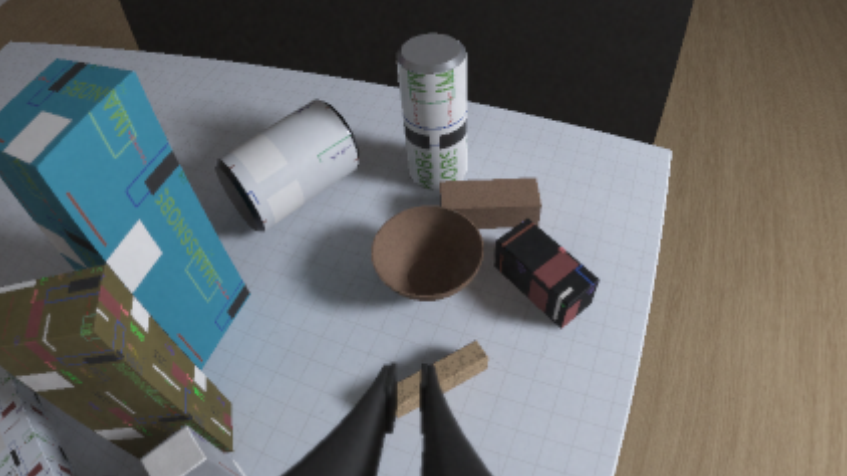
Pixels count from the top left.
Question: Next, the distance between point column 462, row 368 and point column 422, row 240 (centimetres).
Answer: 12cm

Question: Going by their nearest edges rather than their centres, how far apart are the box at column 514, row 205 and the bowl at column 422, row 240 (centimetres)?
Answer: 1cm

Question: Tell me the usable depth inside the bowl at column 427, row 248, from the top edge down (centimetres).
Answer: 4cm

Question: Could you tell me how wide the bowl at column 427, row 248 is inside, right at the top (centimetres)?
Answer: 8cm

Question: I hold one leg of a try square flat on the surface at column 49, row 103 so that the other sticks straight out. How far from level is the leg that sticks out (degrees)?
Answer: 90 degrees

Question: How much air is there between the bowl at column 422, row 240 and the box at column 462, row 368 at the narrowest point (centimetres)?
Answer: 4cm

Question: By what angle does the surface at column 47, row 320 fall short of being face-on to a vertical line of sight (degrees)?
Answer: 0 degrees

